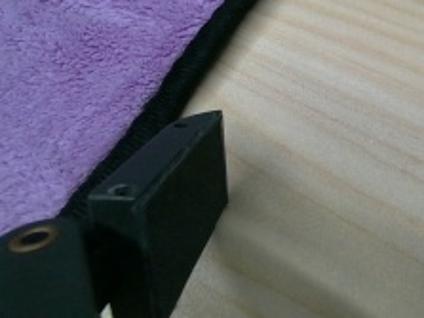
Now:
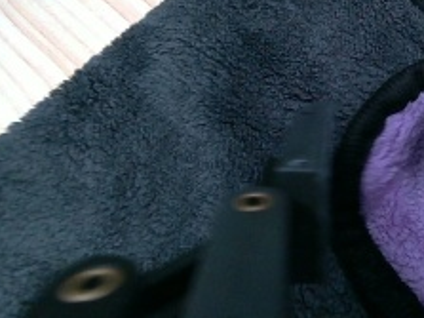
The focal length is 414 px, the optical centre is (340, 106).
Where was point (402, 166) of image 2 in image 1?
out of view
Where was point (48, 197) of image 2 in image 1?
out of view
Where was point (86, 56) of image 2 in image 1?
out of view
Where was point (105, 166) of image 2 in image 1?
out of view
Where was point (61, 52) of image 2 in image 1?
out of view
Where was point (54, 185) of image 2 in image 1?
out of view
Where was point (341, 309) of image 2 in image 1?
out of view
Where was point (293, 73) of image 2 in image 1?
out of view
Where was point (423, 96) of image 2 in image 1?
out of view
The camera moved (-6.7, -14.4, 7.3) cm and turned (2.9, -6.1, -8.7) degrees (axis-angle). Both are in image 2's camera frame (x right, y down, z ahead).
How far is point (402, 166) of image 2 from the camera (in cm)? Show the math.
In image 1: out of view, so can't triangulate
Depth by eye ≈ 9.5 cm
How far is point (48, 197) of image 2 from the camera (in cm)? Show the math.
In image 1: out of view, so can't triangulate
Depth by eye ≈ 9.2 cm
